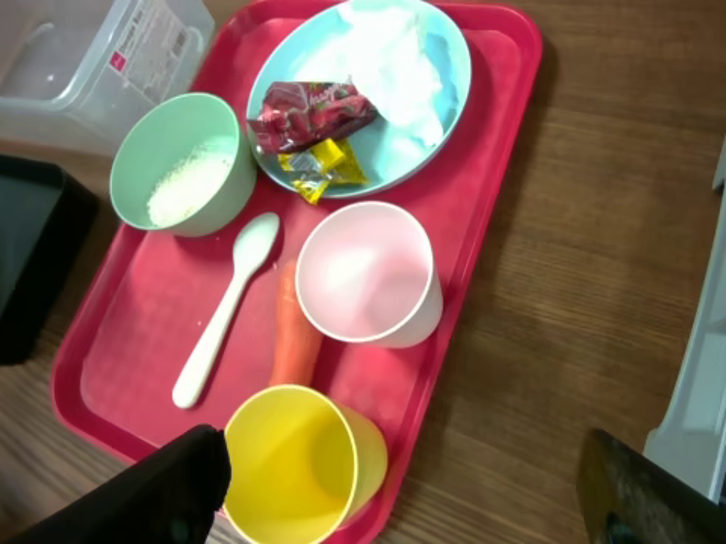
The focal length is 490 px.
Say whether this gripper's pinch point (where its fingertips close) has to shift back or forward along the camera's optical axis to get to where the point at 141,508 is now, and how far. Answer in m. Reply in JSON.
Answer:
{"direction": "back", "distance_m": 0.026}

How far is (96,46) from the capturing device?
15.16 inches

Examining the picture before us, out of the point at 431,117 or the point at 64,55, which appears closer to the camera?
the point at 431,117

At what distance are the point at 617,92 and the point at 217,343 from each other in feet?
1.107

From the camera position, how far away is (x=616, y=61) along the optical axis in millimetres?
336

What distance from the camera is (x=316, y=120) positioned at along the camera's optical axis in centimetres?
35.2

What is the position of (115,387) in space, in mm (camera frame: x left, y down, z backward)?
(192, 91, -396)

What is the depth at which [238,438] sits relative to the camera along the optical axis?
0.843ft

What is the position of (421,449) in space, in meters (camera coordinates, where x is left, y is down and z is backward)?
(-0.036, 0.110, -0.302)

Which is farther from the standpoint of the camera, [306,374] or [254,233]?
[254,233]

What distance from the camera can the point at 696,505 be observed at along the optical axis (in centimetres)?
6.0

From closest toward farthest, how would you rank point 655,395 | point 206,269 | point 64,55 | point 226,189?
point 655,395 < point 226,189 < point 206,269 < point 64,55

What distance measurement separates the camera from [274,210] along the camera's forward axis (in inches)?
15.56

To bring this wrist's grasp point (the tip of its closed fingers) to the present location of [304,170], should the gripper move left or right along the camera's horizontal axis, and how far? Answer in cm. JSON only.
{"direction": "left", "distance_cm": 4.6}

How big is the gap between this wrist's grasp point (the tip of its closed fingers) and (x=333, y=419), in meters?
0.219

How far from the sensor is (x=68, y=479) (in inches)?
15.37

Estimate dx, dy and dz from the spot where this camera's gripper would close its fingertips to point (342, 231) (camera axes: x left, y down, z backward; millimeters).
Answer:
(18, -58, -189)

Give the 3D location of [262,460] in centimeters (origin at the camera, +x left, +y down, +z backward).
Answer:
(5.5, 10.3, -27.3)

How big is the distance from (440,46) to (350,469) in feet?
1.028

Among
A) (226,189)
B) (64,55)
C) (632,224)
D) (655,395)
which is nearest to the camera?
(655,395)

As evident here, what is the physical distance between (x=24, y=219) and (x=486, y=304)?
1.480 feet

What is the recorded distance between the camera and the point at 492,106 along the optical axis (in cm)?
35.5

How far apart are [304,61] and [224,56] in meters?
0.091

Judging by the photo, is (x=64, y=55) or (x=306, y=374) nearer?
(x=306, y=374)

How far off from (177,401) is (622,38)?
41.5 cm

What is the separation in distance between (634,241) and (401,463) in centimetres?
19.7

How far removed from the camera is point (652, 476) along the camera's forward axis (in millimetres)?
68
